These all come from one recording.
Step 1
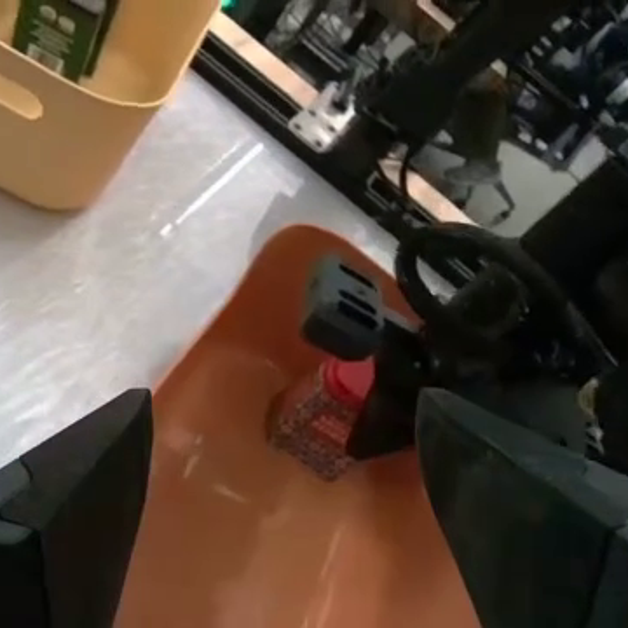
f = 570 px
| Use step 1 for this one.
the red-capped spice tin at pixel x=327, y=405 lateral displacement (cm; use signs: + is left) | -4 |
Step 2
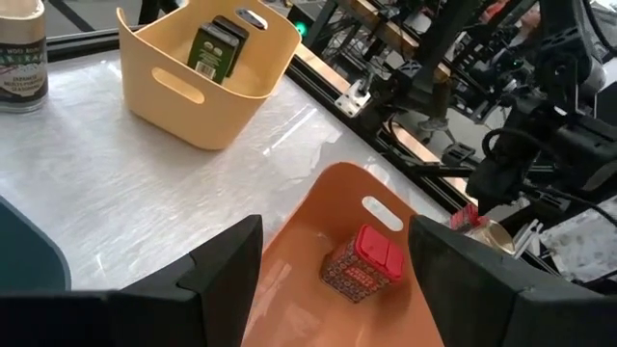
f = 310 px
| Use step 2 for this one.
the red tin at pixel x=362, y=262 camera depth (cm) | 35 |
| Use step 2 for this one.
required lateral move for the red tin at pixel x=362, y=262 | right |
